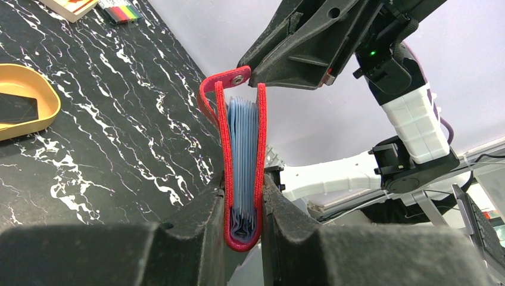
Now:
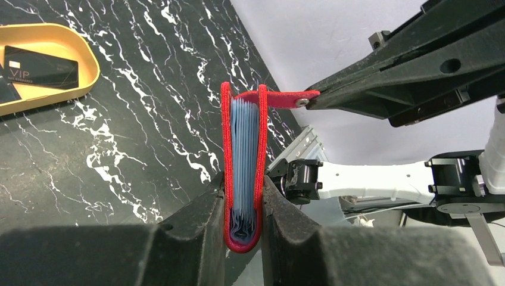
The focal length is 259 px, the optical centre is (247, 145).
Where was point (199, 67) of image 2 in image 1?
[158, 99]
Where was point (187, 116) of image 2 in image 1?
[150, 143]
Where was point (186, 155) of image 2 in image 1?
[154, 179]
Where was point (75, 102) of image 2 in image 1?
[36, 136]
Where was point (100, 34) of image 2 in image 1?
[58, 74]
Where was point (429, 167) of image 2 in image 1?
[372, 154]
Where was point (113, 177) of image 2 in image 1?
[80, 205]
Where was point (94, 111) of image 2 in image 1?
[56, 143]
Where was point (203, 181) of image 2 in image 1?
[173, 203]
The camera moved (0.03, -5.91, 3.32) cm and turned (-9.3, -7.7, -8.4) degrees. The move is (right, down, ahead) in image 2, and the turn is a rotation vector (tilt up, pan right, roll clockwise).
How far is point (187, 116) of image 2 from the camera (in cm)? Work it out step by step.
Match in image 1: (150, 143)
Lens distortion: small
Without the rotation = (150, 143) rotated by (9.3, 7.7, 8.4) degrees = (191, 90)
Disparity in y = 90 - 116 = -26 px
Pixels from centre = 90 - 145 = -55 px
Depth = (focal length * move down - pixels from centre * move ahead) / disparity = (259 * (-5.91) - (-55) * 3.32) / (-26) = (-1530.69 - (-182.6)) / (-26) = -1348.09 / (-26) = 51.8 cm
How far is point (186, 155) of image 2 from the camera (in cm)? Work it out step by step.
Match in image 1: (154, 179)
Lens distortion: small
Without the rotation = (154, 179) rotated by (9.3, 7.7, 8.4) degrees = (191, 126)
Disparity in y = 126 - 155 = -29 px
Pixels from centre = 126 - 145 = -19 px
Depth = (focal length * move down - pixels from centre * move ahead) / disparity = (259 * (-5.91) - (-19) * 3.32) / (-29) = (-1530.69 - (-63.08)) / (-29) = -1467.61 / (-29) = 50.6 cm
